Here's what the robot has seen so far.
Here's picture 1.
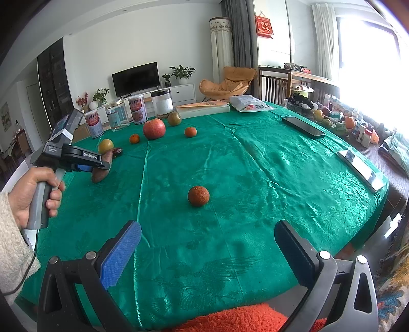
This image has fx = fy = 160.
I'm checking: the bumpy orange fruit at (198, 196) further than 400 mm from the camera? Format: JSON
{"estimate": false}
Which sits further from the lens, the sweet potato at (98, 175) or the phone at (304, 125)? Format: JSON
{"estimate": "phone"}
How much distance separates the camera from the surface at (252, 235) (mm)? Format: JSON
{"estimate_mm": 194}
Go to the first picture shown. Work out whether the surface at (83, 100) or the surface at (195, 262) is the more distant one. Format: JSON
{"estimate": "surface at (83, 100)"}
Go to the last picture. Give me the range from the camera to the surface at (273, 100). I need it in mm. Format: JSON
{"estimate_mm": 2023}
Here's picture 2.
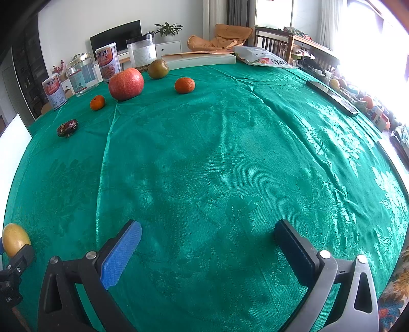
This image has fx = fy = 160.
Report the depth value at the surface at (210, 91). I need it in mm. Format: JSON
{"estimate_mm": 246}
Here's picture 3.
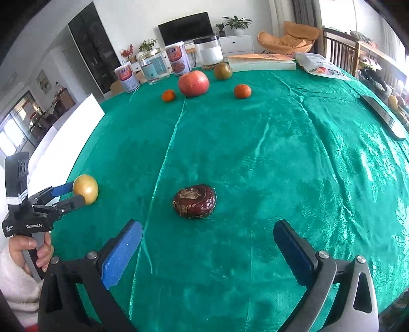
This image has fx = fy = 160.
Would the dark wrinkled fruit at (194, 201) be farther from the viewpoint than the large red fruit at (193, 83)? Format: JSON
{"estimate": false}
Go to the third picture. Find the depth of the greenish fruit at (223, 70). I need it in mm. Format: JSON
{"estimate_mm": 334}
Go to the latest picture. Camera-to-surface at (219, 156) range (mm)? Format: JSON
{"estimate_mm": 210}
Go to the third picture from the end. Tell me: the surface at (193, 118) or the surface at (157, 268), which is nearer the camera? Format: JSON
{"estimate": "surface at (157, 268)"}
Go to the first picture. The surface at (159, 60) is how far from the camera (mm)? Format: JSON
{"estimate_mm": 2244}
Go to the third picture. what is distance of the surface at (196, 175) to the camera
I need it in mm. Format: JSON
{"estimate_mm": 201}
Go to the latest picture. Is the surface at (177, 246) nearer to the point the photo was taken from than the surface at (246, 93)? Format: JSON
{"estimate": true}
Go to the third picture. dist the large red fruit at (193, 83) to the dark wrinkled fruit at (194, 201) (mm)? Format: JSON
{"estimate_mm": 268}
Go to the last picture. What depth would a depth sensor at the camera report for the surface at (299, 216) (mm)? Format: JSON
{"estimate_mm": 140}
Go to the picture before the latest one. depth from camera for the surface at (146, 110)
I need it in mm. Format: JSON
{"estimate_mm": 215}
